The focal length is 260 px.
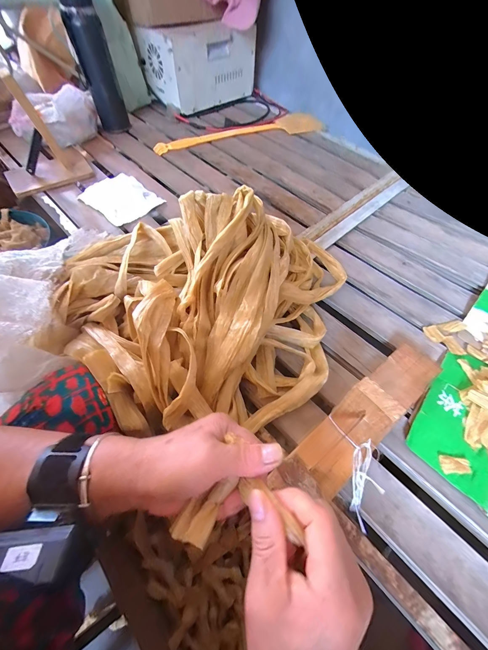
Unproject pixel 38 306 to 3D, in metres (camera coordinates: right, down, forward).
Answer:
(-0.240, -0.022, 0.300)

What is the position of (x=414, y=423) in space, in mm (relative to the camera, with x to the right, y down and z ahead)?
(217, 126, 327)

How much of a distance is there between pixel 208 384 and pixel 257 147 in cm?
67.8

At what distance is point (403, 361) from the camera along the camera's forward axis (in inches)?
14.07

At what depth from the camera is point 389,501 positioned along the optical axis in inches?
11.40

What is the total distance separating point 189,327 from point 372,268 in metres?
0.38

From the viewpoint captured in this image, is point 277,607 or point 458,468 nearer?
point 277,607

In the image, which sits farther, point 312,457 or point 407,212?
point 407,212

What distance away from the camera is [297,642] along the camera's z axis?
13.9cm

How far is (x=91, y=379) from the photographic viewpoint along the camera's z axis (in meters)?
0.30

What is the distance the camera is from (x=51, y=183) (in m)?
0.58

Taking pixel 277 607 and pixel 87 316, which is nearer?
pixel 277 607

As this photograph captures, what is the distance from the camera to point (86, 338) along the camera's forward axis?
0.36 meters

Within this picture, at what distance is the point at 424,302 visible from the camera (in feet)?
1.49

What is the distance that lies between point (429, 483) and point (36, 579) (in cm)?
36.8

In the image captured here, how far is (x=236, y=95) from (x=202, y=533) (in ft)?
3.75

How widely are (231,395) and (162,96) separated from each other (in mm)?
941

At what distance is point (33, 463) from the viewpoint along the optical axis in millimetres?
197

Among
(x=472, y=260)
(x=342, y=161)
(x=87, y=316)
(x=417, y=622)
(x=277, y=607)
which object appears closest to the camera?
(x=277, y=607)

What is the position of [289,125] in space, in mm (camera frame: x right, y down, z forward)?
(141, -616, 791)

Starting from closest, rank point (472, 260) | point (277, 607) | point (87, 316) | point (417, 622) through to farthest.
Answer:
point (277, 607)
point (417, 622)
point (87, 316)
point (472, 260)

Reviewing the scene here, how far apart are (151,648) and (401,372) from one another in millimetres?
519

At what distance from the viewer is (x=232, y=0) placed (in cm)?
72.4
